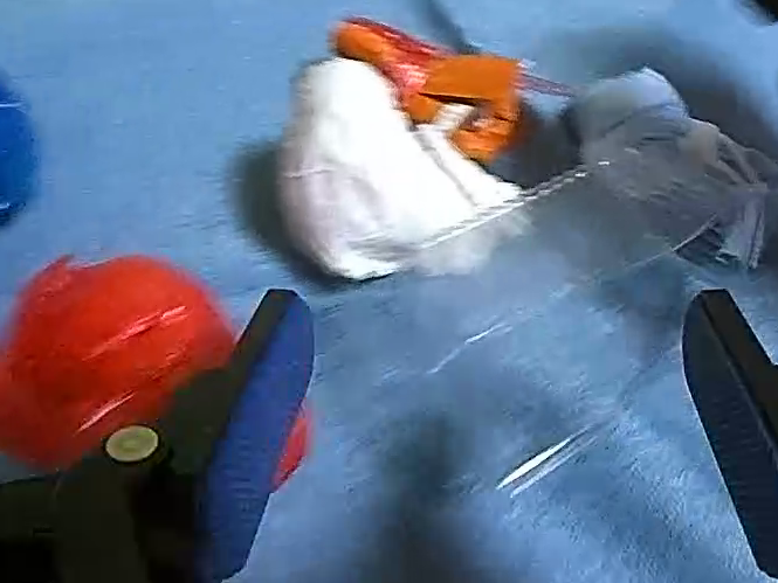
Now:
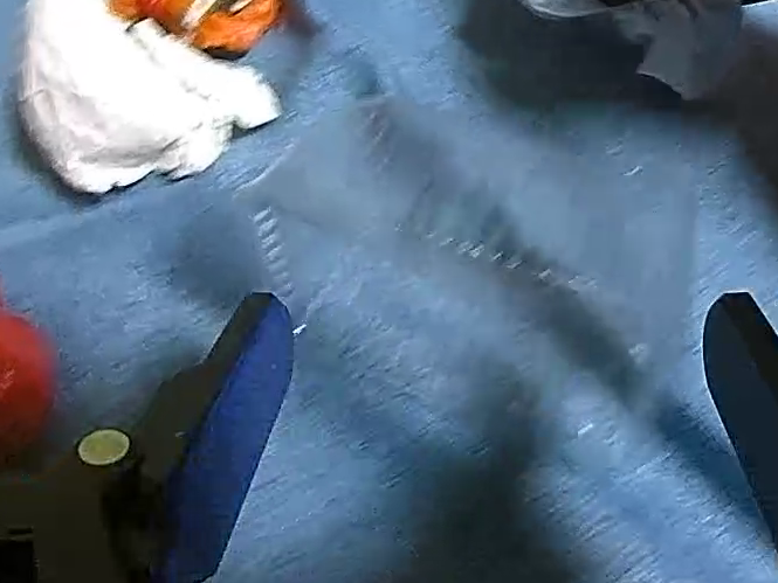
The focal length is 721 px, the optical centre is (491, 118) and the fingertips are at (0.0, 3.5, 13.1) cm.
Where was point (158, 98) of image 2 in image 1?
[437, 200]
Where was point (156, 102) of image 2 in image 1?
[434, 202]
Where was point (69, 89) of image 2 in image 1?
[355, 174]
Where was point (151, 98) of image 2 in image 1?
[430, 198]
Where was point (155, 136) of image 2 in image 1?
[425, 233]
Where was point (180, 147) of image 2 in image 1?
[441, 248]
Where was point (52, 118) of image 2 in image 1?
[327, 198]
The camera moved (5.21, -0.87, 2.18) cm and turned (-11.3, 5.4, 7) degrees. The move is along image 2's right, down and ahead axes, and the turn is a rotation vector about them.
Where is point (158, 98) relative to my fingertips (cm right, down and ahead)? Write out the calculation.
Same point in image 1: (437, 200)
Lens distortion: too large to triangulate
Depth by eye ≈ 16.9 cm
Right of the camera ≈ -8.5 cm
Down from the camera ≈ -0.5 cm
Offset = (right, down, depth) - fingertips = (-8.5, -0.5, 16.9) - (0.0, 3.5, 13.1) = (-8.5, -4.0, 3.8) cm
Would the fingertips close on that exact spot? no
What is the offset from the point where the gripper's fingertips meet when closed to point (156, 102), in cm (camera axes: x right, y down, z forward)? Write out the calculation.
Same point in image 1: (434, 202)
Lens distortion: too large to triangulate
Depth by eye ≈ 16.9 cm
Right of the camera ≈ -8.5 cm
Down from the camera ≈ -0.4 cm
Offset = (right, down, depth) - fingertips = (-8.5, -0.4, 16.9) - (0.0, 3.5, 13.1) = (-8.5, -3.9, 3.8) cm
Would the fingertips close on that exact spot? no
